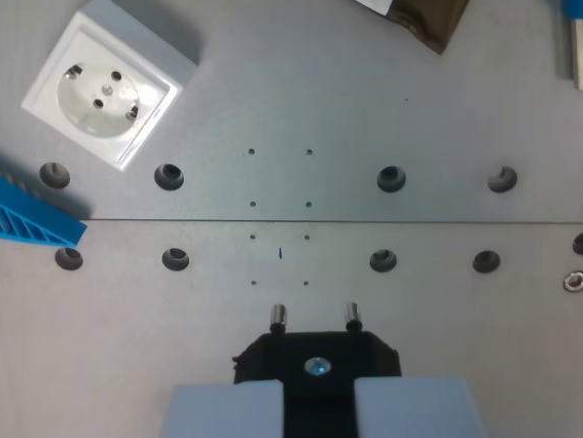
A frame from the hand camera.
For this image, determine the depth of point (513, 416). Reply in plain English.
About 48.4 cm.
Work out how far point (422, 111) is from the camera's viewpoint. Reply in plain English.
It's 37.5 cm away.
Distance of point (423, 93) from camera < 80 cm? Return a boolean.
True
I'm wondering how far point (220, 90) is from point (513, 416). Reply in plain English.
Best guess: 32.9 cm.
Find the distance between point (343, 128) and the camera. Reply in plain English.
Approximately 37.9 cm.
